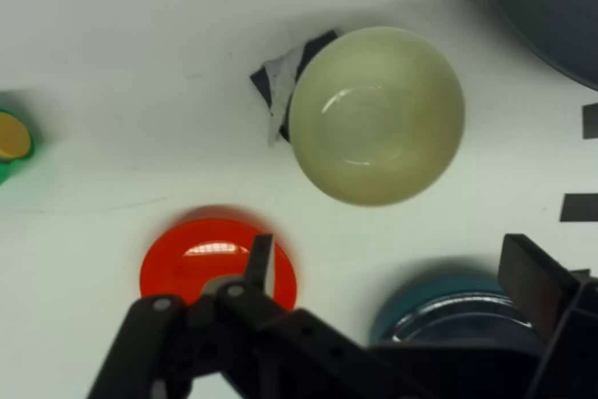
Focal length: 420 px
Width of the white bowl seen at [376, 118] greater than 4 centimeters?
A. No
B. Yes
B.
